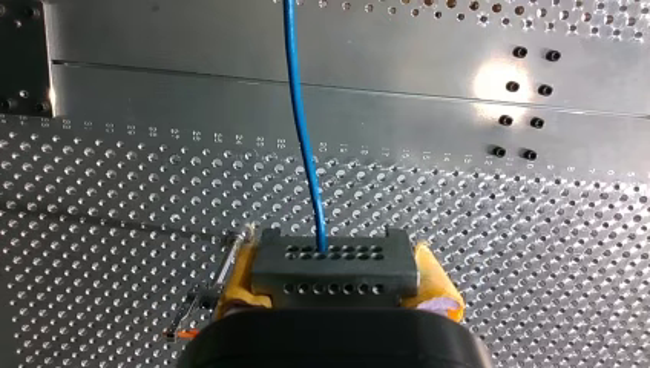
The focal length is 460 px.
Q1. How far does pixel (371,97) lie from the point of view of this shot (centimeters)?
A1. 42.5 centimeters.

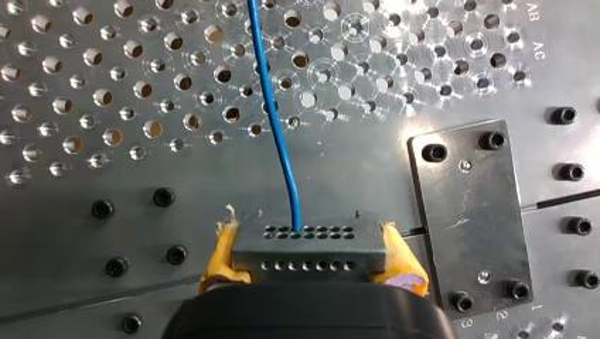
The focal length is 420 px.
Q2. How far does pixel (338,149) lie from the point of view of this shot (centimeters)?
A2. 22.1 centimeters.

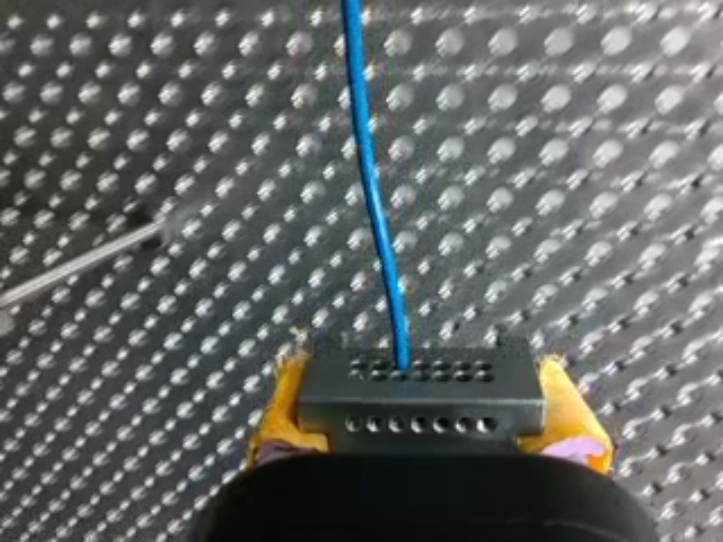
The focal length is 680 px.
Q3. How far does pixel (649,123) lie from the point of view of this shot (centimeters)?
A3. 24.4 centimeters.

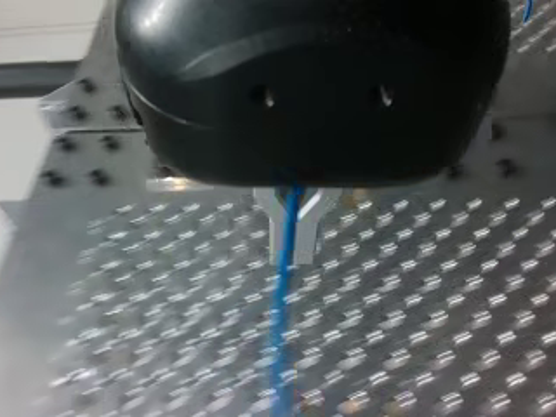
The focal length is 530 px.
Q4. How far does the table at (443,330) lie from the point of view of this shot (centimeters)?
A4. 25.3 centimeters.

